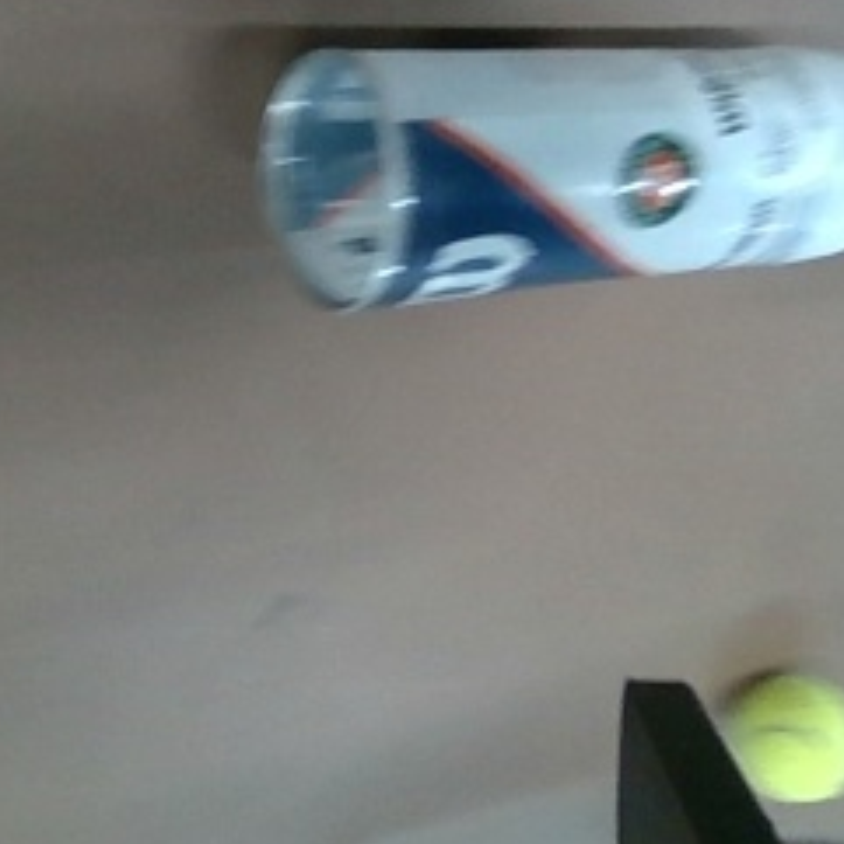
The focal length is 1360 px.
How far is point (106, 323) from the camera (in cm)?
43.4
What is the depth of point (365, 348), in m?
0.490
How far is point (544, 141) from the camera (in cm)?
38.9
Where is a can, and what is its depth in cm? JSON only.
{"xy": [429, 176], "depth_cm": 37.0}
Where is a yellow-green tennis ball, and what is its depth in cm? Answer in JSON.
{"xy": [796, 733], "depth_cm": 71.6}
